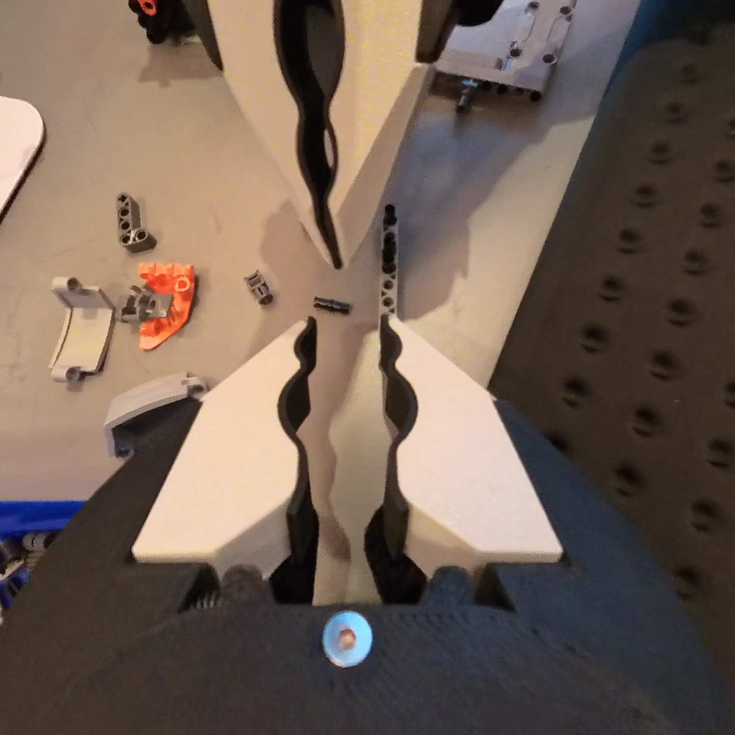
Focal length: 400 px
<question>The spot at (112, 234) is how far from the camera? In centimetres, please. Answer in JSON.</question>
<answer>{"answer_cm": 20.0}</answer>
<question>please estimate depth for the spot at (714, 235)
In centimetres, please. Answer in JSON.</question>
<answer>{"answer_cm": 15.5}</answer>
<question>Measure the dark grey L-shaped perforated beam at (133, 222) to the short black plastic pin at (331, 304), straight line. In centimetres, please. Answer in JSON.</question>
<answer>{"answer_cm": 11.2}</answer>
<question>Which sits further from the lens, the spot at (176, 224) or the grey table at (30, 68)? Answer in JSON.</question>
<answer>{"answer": "grey table at (30, 68)"}</answer>
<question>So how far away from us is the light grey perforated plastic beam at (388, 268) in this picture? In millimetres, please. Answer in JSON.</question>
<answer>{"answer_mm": 174}</answer>
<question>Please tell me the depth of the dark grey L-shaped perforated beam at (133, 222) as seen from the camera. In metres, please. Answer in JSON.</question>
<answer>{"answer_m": 0.193}</answer>
